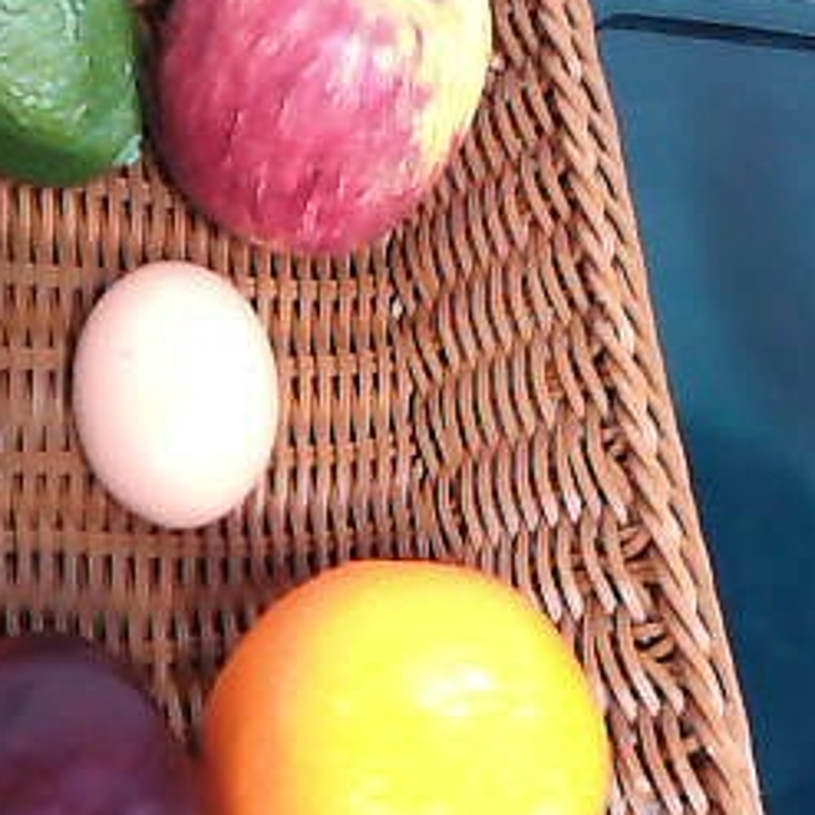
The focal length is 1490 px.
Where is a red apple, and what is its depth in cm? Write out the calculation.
Pixel: (328, 37)
Opposite edges: (170, 17), (465, 124)
Size in the image = √((465 - 170)² + (124 - 17)²) = 314 px
Actual size ≈ 6.6 cm
Depth = focal length × actual size / size in the image = 1490 × 6.6 / 314 = 31.3 cm
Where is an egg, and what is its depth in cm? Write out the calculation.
Pixel: (173, 358)
Opposite edges: (176, 262), (176, 526)
Size in the image = 526 - 262 = 264 px
Actual size ≈ 5.6 cm
Depth = focal length × actual size / size in the image = 1490 × 5.6 / 264 = 31.6 cm
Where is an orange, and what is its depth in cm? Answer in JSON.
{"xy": [407, 740], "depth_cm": 26.7}
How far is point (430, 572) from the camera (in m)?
0.29
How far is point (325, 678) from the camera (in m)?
0.27
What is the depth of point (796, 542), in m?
0.39
